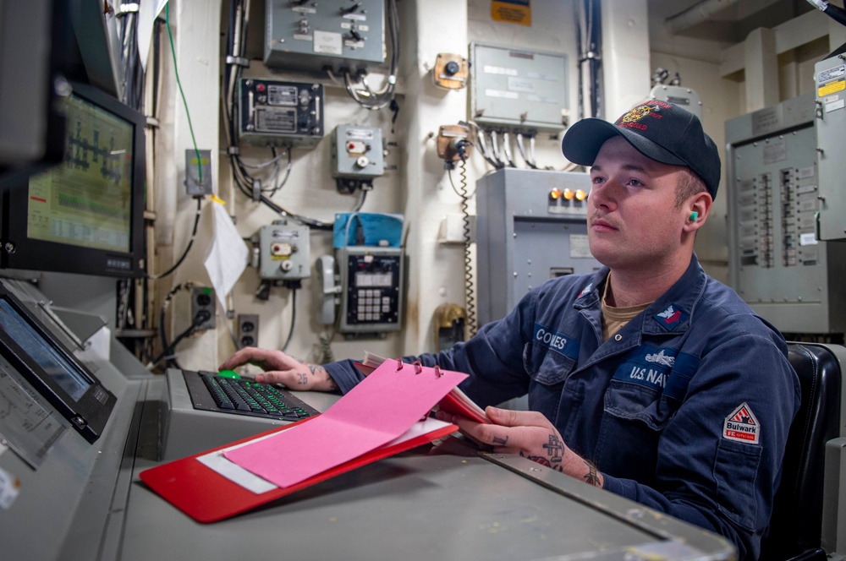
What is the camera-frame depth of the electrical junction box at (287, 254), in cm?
242.6
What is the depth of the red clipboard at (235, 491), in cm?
59.5
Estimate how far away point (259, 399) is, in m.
0.964
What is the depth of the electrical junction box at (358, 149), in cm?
255.5
